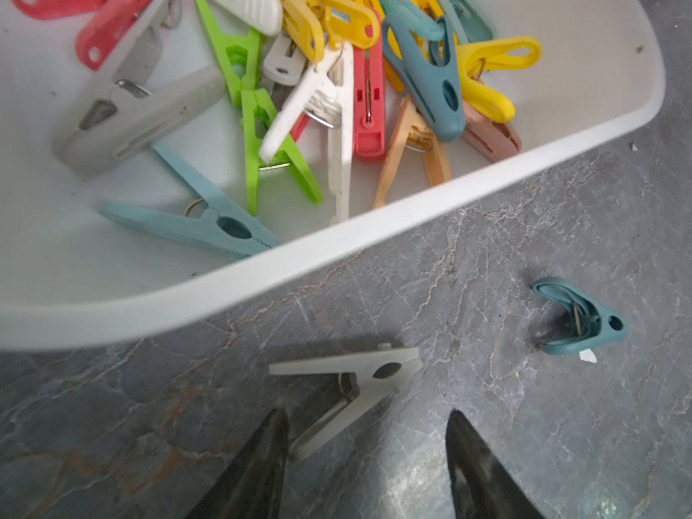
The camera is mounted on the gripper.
Query: Please report the distance between the lens and the grey peg located at (x=366, y=387).
1. 38.0 centimeters
2. 10.7 centimeters
3. 20.2 centimeters
Result: 2
Query: Sideways move to line up with the grey peg located at (x=366, y=387), please.
Result: 0.1 centimeters to the right
